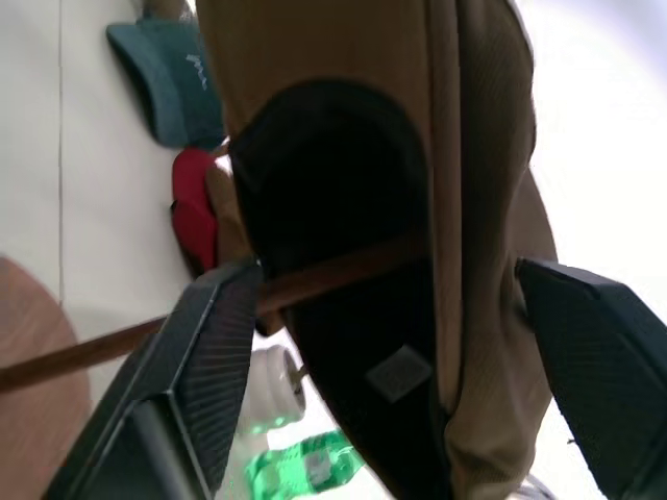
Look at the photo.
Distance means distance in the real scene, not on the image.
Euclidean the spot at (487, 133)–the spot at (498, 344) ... 4.4 cm.
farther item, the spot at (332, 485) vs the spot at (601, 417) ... The spot at (332, 485).
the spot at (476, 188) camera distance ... 8.2 cm.
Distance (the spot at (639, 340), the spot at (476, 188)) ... 3.8 cm.
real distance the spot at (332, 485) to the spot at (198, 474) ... 46.5 cm.
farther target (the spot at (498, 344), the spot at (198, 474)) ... The spot at (498, 344).
